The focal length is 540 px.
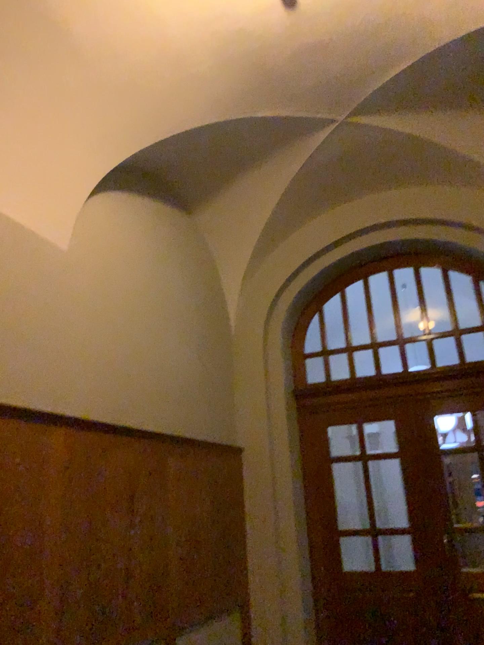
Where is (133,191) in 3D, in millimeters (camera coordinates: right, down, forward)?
(-887, -1027, 4461)

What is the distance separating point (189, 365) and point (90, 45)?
2627mm

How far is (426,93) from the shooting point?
4.24 metres

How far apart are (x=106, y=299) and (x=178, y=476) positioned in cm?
151

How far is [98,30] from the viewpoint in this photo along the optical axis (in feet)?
10.5

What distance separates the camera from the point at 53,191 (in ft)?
11.2

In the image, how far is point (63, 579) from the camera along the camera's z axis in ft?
9.62

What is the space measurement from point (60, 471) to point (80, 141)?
2.07 m

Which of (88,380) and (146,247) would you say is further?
(146,247)

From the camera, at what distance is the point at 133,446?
375 cm

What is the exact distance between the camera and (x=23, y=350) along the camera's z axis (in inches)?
118

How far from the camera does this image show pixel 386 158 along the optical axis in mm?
4988

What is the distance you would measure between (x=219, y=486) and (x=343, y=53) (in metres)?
3.68

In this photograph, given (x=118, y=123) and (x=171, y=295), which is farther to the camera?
(x=171, y=295)

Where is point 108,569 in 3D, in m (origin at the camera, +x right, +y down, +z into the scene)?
(-0.80, 1.54, 3.27)

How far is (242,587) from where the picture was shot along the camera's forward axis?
498 cm

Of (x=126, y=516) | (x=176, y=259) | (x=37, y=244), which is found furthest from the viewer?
(x=176, y=259)

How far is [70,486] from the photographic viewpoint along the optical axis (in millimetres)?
3111

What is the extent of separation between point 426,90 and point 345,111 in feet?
2.08

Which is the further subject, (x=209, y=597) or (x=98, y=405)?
(x=209, y=597)

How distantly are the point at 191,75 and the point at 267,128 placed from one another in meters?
1.01

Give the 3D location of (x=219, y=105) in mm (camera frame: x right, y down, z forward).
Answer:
(-163, -1587, 4078)

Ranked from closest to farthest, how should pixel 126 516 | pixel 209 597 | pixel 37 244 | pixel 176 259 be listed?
pixel 37 244 < pixel 126 516 < pixel 209 597 < pixel 176 259
